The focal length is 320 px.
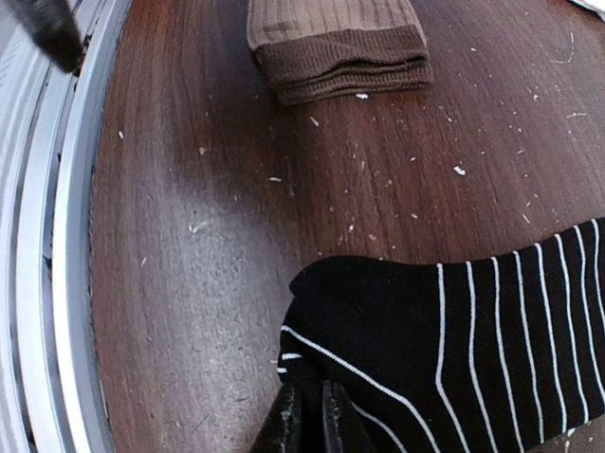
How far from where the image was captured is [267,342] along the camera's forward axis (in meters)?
0.102

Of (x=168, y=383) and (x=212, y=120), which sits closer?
(x=168, y=383)

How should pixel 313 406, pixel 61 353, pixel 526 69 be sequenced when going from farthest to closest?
pixel 526 69
pixel 61 353
pixel 313 406

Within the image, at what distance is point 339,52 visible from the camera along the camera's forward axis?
0.381ft

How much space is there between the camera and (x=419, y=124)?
12.1cm

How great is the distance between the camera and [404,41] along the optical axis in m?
0.116

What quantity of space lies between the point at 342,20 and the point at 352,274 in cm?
11.5

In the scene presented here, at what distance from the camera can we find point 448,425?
0.085 m

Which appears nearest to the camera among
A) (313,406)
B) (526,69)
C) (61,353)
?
(313,406)

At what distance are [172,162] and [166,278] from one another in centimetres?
4.7

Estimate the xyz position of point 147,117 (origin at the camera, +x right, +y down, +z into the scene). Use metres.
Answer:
(-0.072, -0.051, 0.132)

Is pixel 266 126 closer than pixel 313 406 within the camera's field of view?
No

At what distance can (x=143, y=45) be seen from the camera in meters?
0.148

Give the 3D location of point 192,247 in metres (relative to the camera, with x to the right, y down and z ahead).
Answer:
(-0.040, 0.008, 0.113)

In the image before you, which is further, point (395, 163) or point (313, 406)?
point (395, 163)

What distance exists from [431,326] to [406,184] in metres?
0.052

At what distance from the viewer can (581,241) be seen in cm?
9.6

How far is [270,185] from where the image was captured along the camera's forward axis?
11.8 cm

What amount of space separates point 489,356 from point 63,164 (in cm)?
20.2

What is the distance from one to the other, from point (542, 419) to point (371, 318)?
0.078 m

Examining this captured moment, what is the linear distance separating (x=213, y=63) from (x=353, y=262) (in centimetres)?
11.2

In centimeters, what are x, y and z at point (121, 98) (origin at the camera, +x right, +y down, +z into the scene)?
(-9.2, -6.5, 13.8)

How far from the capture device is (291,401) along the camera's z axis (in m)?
0.079
